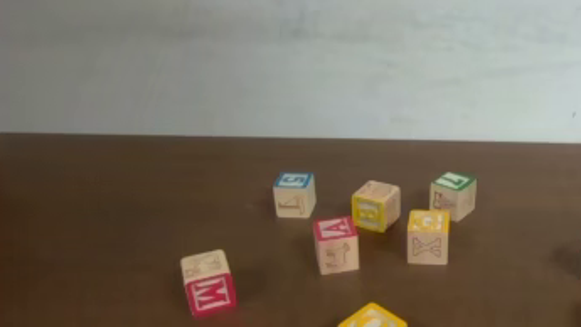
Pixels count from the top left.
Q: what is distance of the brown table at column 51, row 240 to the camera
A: about 0.508 m
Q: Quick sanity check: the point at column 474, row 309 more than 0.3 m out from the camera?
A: yes
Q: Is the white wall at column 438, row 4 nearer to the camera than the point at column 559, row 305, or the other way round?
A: the point at column 559, row 305
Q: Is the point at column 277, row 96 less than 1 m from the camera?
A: yes
